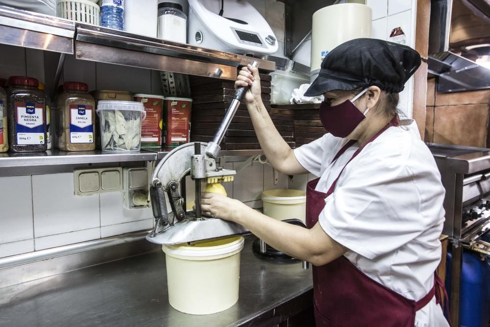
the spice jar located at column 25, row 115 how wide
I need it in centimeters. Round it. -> 9
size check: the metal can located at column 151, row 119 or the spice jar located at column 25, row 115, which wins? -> spice jar
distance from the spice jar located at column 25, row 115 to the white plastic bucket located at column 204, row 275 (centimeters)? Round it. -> 62
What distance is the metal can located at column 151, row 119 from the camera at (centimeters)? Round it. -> 140
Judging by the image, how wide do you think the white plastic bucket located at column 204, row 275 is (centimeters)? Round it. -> 22
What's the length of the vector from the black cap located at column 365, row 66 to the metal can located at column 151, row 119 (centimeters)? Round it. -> 67
